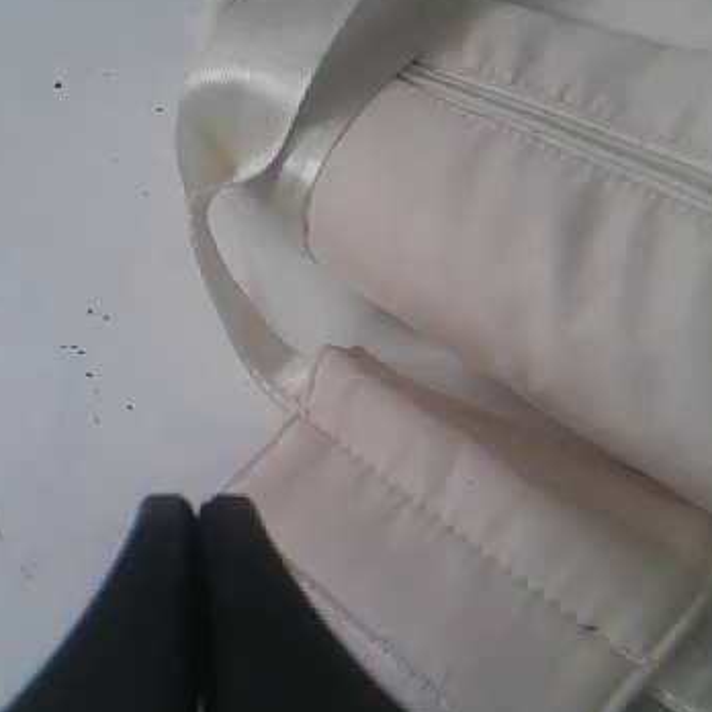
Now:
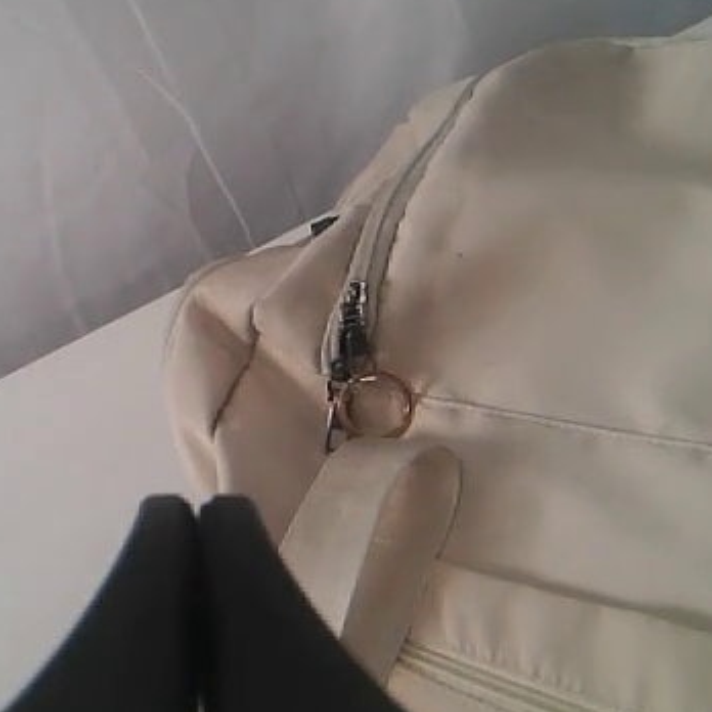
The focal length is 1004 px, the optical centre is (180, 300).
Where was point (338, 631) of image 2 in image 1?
[346, 14]
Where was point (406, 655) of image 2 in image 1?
[408, 73]
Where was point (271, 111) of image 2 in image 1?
out of view
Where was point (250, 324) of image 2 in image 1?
out of view
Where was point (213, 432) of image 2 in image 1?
out of view
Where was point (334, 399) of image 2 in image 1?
out of view
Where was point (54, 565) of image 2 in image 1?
[24, 22]
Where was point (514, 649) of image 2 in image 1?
[542, 75]
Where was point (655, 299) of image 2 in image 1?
out of view
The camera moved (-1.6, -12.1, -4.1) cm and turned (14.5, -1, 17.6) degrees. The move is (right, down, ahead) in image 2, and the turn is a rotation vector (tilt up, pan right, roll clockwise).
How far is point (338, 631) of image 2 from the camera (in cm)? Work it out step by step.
In image 1: (346, 14)
Lens distortion: small
Without the rotation = (346, 14) rotated by (-14.5, 1, -17.6) degrees = (304, 234)
Shift in y = 234 - 631 = -397 px
Pixels from centre = 234 - 300 = -66 px
Depth = (focal length * move down - pixels from centre * move ahead) / shift = (1004 * (-12.1) - (-66) * (-4.1)) / (-397) = (-12148.4 - 270.6) / (-397) = -12419 / (-397) = 31.3 cm
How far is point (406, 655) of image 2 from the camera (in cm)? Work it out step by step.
In image 1: (408, 73)
Lens distortion: small
Without the rotation = (408, 73) rotated by (-14.5, 1, -17.6) degrees = (380, 268)
Shift in y = 268 - 655 = -387 px
Pixels from centre = 268 - 300 = -32 px
Depth = (focal length * move down - pixels from centre * move ahead) / shift = (1004 * (-12.1) - (-32) * (-4.1)) / (-387) = (-12148.4 - 131.2) / (-387) = -12279.6 / (-387) = 31.7 cm
